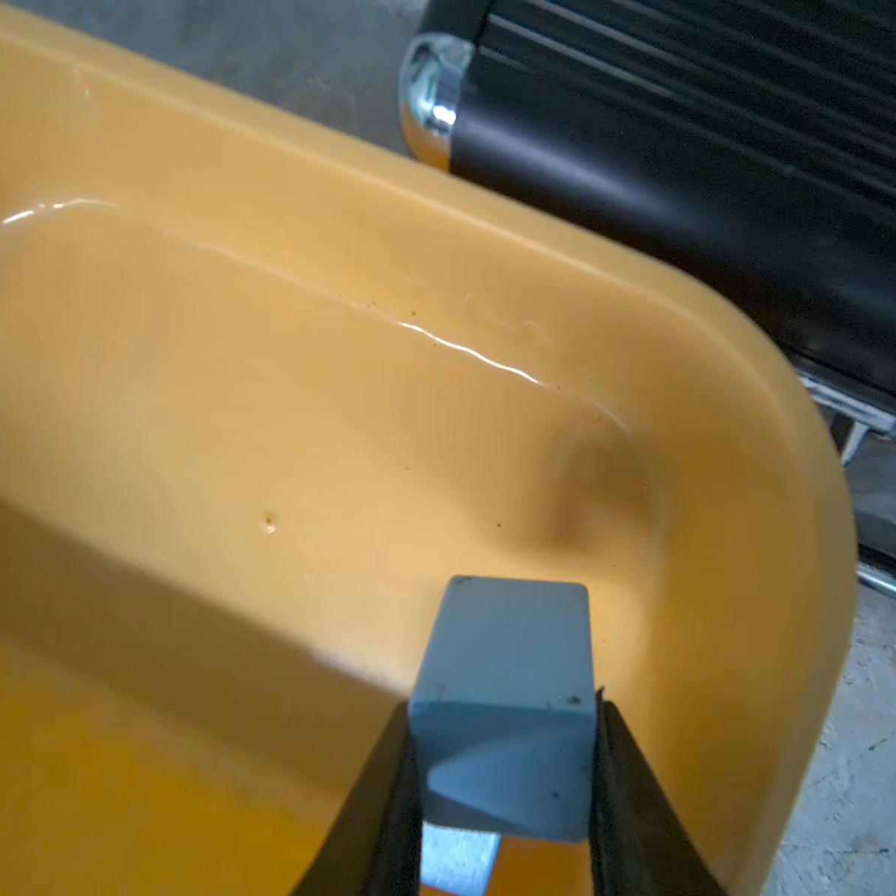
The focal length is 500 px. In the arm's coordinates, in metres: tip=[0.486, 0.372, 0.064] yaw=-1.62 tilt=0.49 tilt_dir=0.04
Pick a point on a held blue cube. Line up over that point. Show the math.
Held blue cube: at (506, 660)
Spot straight below the gripper: (500, 729)
Gap right in the image ≈ 0.002 m
Gap up in the image ≈ 0.016 m
Image right, in the arm's axes = (cos(yaw), sin(yaw)) = (cos(-1.62), sin(-1.62)) = (-0.049, -0.999)
Image up, in the arm's axes = (-sin(yaw), cos(yaw)) = (0.999, -0.049)
Move = gap right × image right + gap up × image up = 0.002 × (-0.049, -0.999) + 0.016 × (0.999, -0.049) = (0.016, -0.003) m
New position = tip + move = (0.486, 0.372) + (0.016, -0.003) = (0.502, 0.369) m
Length of the move = √(0.016² + (-0.003)²) = 0.016 m
Lined up to begin with (within 0.02 m)? 0.016 < 0.02, so yes
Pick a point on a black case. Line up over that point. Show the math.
Black case: at (853, 195)
Spot straight below the gripper: (500, 729)
Gap right in the image ≈ 0.055 m
Gap up in the image ≈ 0.087 m
Image right, in the arm's axes = (cos(yaw), sin(yaw)) = (cos(-1.62), sin(-1.62)) = (-0.049, -0.999)
Image up, in the arm's axes = (-sin(yaw), cos(yaw)) = (0.999, -0.049)
Move = gap right × image right + gap up × image up = 0.055 × (-0.049, -0.999) + 0.087 × (0.999, -0.049) = (0.084, -0.059) m
New position = tip + move = (0.486, 0.372) + (0.084, -0.059) = (0.570, 0.313) m
Length of the move = √(0.084² + (-0.059)²) = 0.103 m
Lined up to begin with (within 0.02 m)? 0.103 ≥ 0.02, so no
